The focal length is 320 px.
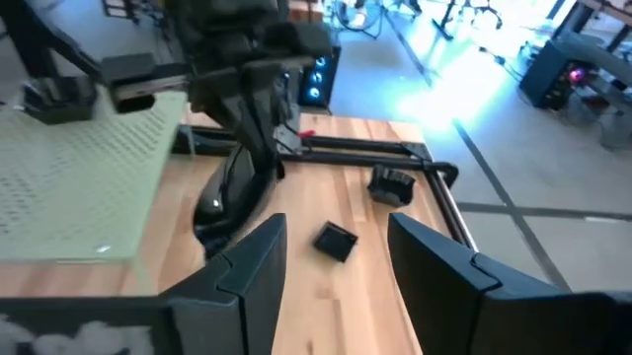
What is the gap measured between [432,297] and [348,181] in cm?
59.0

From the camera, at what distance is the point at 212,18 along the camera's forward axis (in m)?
0.239

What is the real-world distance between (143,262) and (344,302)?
0.302 meters

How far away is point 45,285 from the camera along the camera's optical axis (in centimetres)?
42.6

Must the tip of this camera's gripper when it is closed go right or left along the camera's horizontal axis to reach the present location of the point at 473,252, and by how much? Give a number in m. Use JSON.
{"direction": "right", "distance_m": 0.027}

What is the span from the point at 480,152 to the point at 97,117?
2.472m

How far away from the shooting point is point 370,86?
2887mm

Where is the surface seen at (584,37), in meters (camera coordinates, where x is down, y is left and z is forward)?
(-1.283, -2.524, 2.961)

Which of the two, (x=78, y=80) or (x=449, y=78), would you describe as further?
(x=449, y=78)

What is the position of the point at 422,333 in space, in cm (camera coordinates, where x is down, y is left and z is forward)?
(4.1, -2.8, 8.3)

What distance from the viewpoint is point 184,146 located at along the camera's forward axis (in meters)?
0.639

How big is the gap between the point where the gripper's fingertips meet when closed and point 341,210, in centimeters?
50.0

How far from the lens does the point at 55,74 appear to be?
0.516 meters

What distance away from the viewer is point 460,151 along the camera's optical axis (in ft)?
7.661

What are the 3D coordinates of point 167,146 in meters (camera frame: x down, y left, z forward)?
(-0.039, 0.201, 0.439)

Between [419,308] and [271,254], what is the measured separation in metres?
0.042

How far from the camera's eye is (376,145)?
739 millimetres

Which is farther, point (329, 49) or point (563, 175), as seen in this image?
point (563, 175)

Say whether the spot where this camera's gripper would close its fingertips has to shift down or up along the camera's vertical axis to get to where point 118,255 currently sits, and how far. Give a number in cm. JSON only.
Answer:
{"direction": "down", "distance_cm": 6.1}

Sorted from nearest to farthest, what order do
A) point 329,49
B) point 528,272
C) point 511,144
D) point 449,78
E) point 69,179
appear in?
point 329,49
point 69,179
point 528,272
point 511,144
point 449,78

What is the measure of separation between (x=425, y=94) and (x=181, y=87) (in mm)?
2997

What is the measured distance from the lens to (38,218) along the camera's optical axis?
0.329m

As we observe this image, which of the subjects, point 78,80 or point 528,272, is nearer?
point 78,80

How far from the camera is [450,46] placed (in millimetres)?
4009

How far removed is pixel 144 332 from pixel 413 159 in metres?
0.728

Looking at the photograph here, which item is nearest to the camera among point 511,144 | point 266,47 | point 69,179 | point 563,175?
point 266,47

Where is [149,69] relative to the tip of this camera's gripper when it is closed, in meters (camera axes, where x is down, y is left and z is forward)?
(-0.091, 0.123, 0.109)
